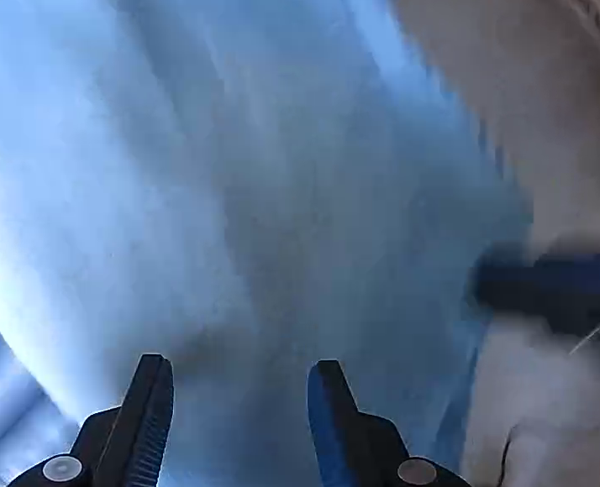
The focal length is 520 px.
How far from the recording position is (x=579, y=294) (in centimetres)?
11.7

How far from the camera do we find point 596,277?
0.117 meters

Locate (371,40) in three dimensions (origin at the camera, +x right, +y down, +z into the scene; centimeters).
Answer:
(3.7, -9.8, 23.8)

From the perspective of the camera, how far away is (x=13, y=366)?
5.34 inches

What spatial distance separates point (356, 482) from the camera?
0.076 m

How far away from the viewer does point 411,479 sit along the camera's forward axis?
0.076 m

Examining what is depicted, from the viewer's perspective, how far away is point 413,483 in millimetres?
75

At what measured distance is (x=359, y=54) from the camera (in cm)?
22.9

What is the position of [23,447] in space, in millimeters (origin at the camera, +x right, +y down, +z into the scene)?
(-79, 61, 127)

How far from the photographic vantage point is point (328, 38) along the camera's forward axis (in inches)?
8.63

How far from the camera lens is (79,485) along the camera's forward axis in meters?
0.067
